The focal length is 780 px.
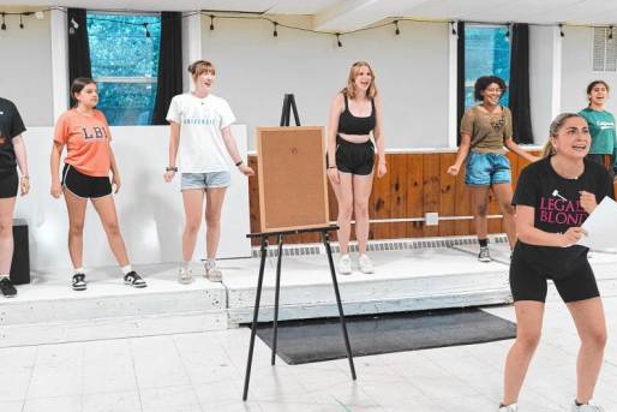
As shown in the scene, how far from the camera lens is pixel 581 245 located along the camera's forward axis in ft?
9.26

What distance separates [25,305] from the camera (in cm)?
431

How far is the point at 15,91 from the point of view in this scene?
24.9ft

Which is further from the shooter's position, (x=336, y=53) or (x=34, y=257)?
(x=336, y=53)

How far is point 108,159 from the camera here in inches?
183

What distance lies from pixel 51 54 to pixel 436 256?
4.27 meters

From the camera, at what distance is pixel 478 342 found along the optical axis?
4.34 m

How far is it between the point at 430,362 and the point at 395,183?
96.3 inches

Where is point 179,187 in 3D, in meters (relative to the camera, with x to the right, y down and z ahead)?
(-0.92, -0.13, 5.53)

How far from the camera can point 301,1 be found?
7115mm

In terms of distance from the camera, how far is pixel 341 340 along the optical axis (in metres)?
4.40

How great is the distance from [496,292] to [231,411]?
2563 mm

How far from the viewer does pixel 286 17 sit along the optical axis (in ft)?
26.5

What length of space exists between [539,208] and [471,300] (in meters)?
2.40

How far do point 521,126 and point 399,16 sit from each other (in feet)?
6.42

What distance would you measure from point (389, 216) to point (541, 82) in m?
3.71

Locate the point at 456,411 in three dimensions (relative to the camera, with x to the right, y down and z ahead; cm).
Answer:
(62, 86, 326)

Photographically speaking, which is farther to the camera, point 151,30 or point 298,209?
point 151,30

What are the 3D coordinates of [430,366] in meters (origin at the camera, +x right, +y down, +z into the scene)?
(0.61, 0.81, 3.90)

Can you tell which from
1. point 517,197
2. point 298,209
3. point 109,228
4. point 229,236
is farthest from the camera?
point 229,236

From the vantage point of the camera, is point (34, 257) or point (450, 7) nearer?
point (34, 257)

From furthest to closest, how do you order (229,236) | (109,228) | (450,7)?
(450,7) → (229,236) → (109,228)

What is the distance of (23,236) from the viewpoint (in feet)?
15.5
